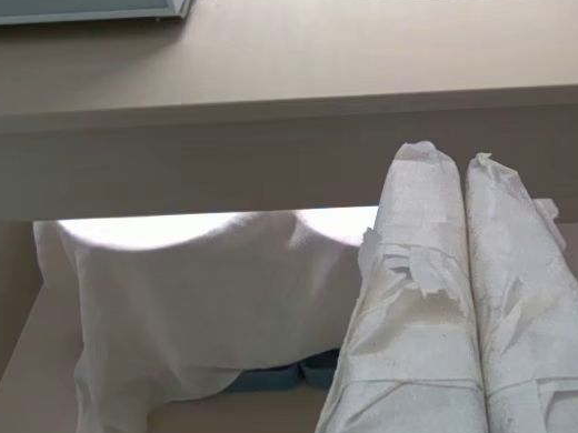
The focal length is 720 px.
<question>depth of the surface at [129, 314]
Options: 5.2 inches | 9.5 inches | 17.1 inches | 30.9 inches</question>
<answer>30.9 inches</answer>
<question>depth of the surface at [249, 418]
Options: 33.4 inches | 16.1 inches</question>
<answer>33.4 inches</answer>
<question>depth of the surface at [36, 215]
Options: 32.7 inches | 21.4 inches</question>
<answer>21.4 inches</answer>
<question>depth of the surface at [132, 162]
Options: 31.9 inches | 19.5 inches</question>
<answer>19.5 inches</answer>
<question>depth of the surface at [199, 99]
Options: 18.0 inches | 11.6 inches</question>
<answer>18.0 inches</answer>
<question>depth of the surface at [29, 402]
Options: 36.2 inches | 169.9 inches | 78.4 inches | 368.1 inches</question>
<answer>36.2 inches</answer>
